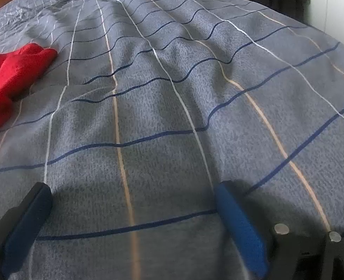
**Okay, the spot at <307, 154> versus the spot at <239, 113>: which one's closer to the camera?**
spot at <307, 154>

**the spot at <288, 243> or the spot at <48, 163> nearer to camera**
spot at <288, 243>

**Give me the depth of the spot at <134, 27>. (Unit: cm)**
25.2

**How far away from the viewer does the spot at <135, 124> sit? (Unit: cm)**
12.6

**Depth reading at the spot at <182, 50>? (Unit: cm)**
19.0

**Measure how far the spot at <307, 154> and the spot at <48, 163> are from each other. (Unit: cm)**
13.9

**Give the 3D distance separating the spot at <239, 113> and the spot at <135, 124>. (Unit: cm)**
6.2

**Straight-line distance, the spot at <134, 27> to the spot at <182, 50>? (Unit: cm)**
10.6

